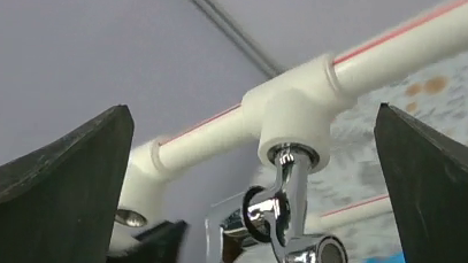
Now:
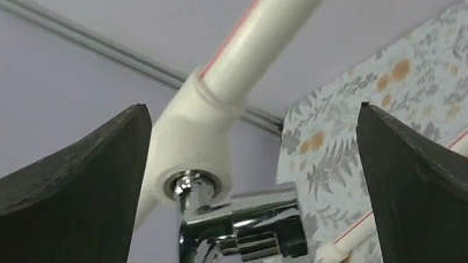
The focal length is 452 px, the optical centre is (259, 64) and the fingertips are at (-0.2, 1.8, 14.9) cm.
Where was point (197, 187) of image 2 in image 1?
[302, 161]
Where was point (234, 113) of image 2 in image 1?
[349, 105]
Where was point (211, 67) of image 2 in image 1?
[345, 60]
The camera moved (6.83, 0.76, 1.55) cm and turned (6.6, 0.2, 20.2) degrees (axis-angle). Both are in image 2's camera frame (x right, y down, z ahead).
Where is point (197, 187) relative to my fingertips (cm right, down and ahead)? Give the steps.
In image 1: (302, 161)
Lens distortion: small
With the camera's turn undone = (302, 161) rotated by (-6.6, -0.2, -20.2) degrees = (343, 194)
Parallax in x = 343 - 197 = 146 px
Pixels from centre = 343 - 259 = 84 px
Depth = (focal length * move right - pixels from centre * move ahead) / parallax = (452 * 6.83 - 84 * 1.55) / 146 = (3087.16 - 130.2) / 146 = 2956.96 / 146 = 20.3 cm
Right of the camera = (x - centre x) * depth / focal length = (197 - 259) * 20.3 / 452 = -2.8 cm
Down from the camera = (y - centre y) * depth / focal length = (187 - 64) * 20.3 / 452 = 5.5 cm
Offset = (right, down, depth) - fingertips = (-2.8, 5.5, 20.3) - (-0.2, 1.8, 14.9) = (-2.6, 3.7, 5.4) cm
Is that point where the fingertips would close? no
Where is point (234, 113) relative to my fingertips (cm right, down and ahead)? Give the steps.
In image 1: (349, 105)
Lens distortion: small
With the camera's turn undone = (349, 105) rotated by (-6.6, -0.2, -20.2) degrees = (366, 123)
Parallax in x = 366 - 234 = 132 px
Pixels from centre = 366 - 259 = 107 px
Depth = (focal length * move right - pixels from centre * move ahead) / parallax = (452 * 6.83 - 107 * 1.55) / 132 = (3087.16 - 165.85) / 132 = 2921.31 / 132 = 22.1 cm
Right of the camera = (x - centre x) * depth / focal length = (234 - 259) * 22.1 / 452 = -1.2 cm
Down from the camera = (y - centre y) * depth / focal length = (113 - 64) * 22.1 / 452 = 2.4 cm
Offset = (right, down, depth) - fingertips = (-1.2, 2.4, 22.1) - (-0.2, 1.8, 14.9) = (-1.0, 0.6, 7.2) cm
Is that point where the fingertips would close? no
